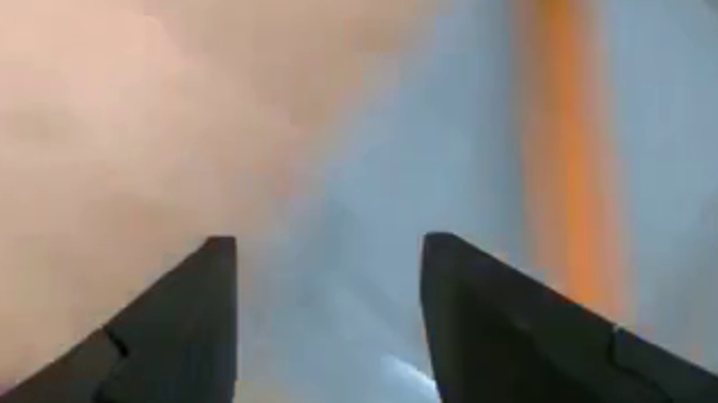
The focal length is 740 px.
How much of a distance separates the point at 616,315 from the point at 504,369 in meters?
0.188

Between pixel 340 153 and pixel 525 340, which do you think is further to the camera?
pixel 340 153

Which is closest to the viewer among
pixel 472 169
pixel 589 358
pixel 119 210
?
pixel 589 358

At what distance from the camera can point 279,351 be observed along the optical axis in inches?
9.10

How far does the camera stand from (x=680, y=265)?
10.40 inches

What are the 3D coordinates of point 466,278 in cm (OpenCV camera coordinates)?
(1.2, 0.9, 9.2)

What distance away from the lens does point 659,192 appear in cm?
26.4

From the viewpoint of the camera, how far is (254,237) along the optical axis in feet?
0.755

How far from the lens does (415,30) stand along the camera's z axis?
0.246 m

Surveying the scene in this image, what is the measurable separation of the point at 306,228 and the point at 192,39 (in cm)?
7.0

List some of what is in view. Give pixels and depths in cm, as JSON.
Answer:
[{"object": "orange pencil", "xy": [561, 114], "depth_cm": 25.7}]

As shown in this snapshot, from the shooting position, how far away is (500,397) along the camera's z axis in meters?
0.084

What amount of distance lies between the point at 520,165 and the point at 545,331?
18.0 centimetres

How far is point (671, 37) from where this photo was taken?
26.8cm

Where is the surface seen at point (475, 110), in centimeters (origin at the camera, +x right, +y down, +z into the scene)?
(3.7, -3.1, 24.9)

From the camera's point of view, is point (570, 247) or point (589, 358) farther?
point (570, 247)

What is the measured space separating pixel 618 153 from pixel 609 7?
5.1cm

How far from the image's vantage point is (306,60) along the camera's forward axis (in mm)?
236
